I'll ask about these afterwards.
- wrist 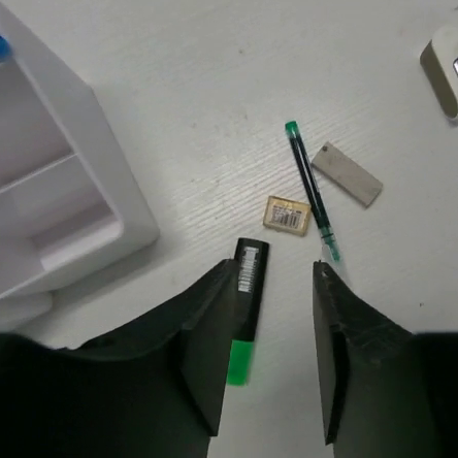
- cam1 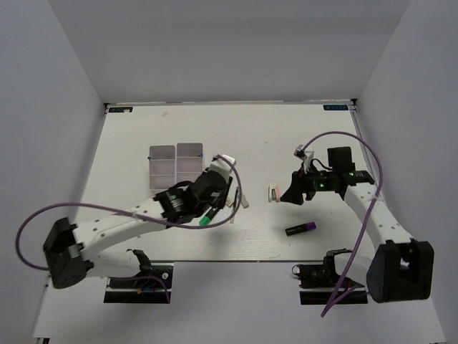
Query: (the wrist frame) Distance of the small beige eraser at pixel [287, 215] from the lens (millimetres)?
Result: 298
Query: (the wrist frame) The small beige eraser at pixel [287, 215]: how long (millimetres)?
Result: 33
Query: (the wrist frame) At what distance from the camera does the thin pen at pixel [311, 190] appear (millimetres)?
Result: 307
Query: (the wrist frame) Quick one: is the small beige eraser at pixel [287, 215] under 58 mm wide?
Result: Yes
